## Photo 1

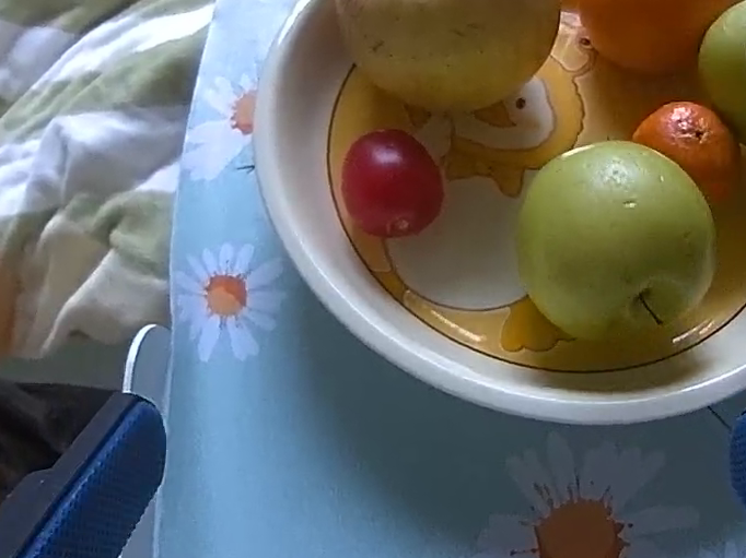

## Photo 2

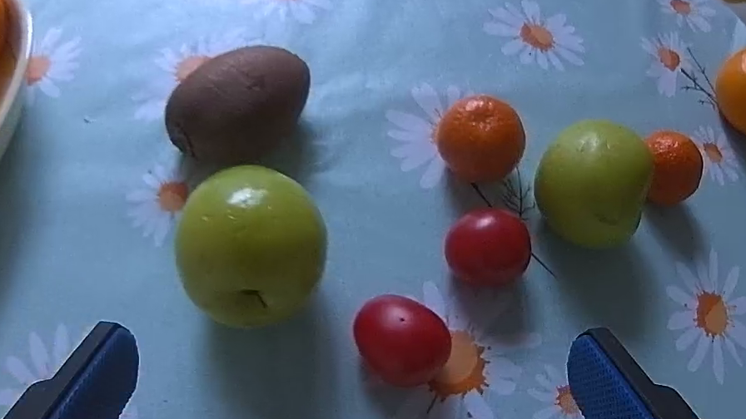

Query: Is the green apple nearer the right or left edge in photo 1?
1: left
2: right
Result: 2: right
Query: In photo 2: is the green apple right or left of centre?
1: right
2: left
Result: 2: left
